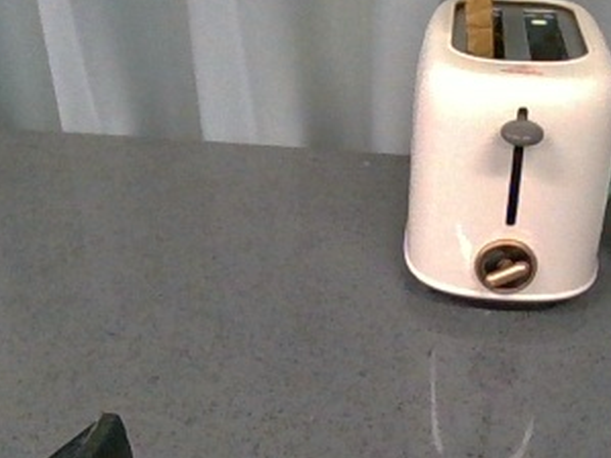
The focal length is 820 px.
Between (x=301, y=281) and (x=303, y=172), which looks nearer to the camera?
(x=301, y=281)

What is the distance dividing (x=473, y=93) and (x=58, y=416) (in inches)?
12.12

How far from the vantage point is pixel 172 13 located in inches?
30.94

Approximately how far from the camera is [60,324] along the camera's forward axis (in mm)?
561

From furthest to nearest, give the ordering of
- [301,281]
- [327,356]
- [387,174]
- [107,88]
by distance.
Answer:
[107,88]
[387,174]
[301,281]
[327,356]

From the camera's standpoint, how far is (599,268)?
23.27 inches

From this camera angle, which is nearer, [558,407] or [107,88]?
[558,407]

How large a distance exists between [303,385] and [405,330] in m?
0.09

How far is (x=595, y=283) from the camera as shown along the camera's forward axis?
0.57 metres

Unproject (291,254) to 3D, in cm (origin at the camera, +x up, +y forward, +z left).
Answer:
(-2.0, 62.8, 1.0)

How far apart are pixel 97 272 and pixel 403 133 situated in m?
0.31

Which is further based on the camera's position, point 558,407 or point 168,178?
point 168,178

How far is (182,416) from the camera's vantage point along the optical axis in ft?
1.55

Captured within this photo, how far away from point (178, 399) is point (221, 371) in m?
0.03

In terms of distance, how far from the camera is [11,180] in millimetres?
770

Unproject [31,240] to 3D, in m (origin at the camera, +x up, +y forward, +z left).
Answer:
(-0.010, 0.665, 0.215)

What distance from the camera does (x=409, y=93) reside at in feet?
2.44

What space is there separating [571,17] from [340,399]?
1.150 feet

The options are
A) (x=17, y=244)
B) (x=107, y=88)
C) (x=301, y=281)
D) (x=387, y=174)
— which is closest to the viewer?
(x=301, y=281)

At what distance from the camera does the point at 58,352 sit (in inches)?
20.90

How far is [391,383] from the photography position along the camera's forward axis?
48.8 cm

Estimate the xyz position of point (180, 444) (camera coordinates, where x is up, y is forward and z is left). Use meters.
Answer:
(-0.119, 0.451, 0.068)

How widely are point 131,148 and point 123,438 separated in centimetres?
74.7
